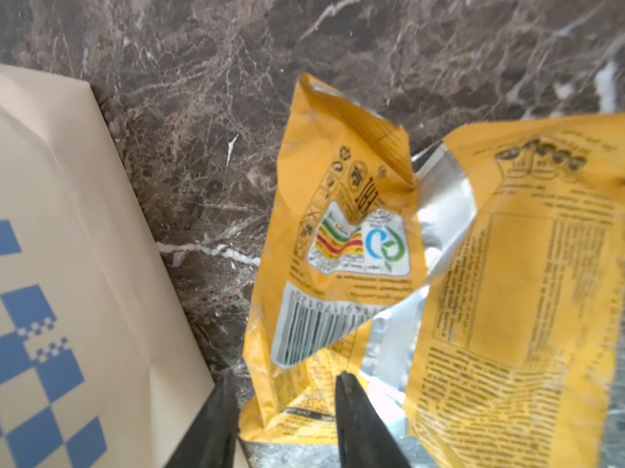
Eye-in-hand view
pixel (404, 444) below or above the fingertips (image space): Below.
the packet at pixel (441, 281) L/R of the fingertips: Right.
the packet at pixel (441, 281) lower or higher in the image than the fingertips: Higher.
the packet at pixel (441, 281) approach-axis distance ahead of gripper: 0.024 meters.
